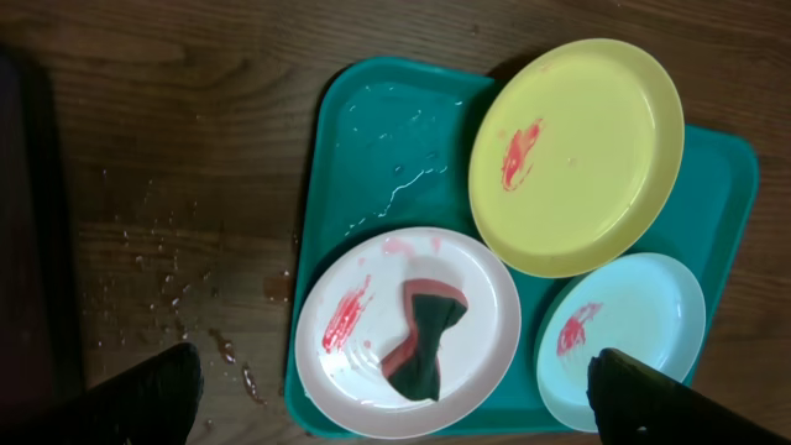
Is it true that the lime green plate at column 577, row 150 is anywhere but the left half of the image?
yes
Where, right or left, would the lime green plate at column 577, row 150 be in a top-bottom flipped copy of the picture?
right
